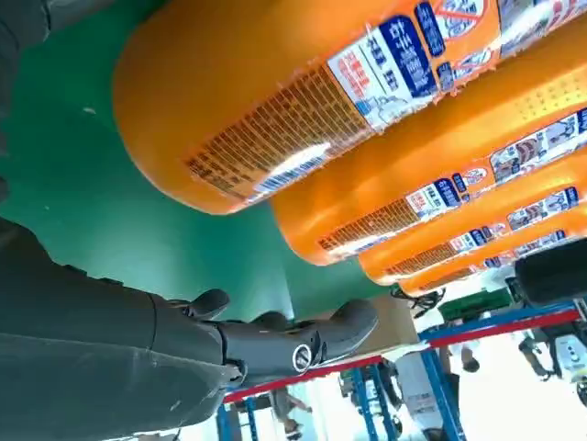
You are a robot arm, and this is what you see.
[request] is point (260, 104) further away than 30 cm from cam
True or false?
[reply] False
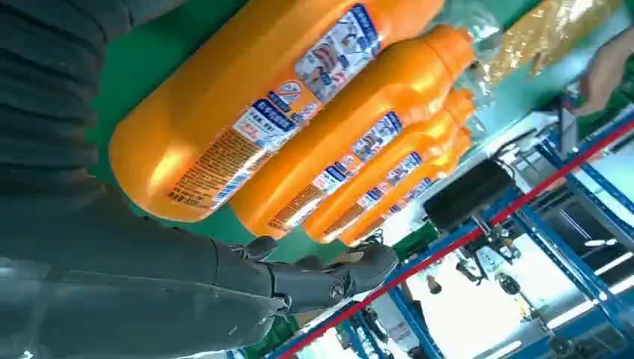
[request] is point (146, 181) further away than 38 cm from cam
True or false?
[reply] False
